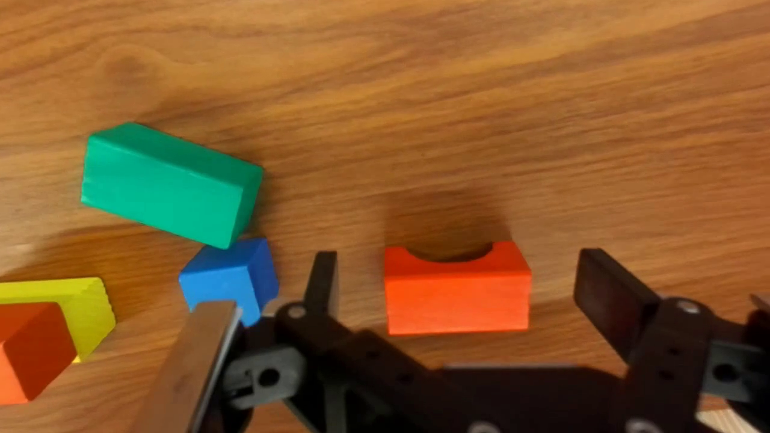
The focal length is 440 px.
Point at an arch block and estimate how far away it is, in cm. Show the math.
Position in the image: (457, 301)
Edge pixels: (384, 292), (531, 284)
Size in pixels = sqrt((531 - 384)**2 + (292 - 284)**2) = 147 px
Actual size ~ 6.1 cm
Distance from the camera = focal length * actual size / size in pixels = 440 * 6.1 / 147 = 18.3 cm
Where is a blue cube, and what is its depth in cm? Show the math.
Position in the image: (232, 273)
Edge pixels: (184, 294), (276, 277)
Size in pixels = sqrt((276 - 184)**2 + (294 - 277)**2) = 94 px
Actual size ~ 4.1 cm
Distance from the camera = focal length * actual size / size in pixels = 440 * 4.1 / 94 = 19.2 cm
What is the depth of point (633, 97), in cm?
18.1
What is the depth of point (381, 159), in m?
0.19
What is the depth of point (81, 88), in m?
0.19
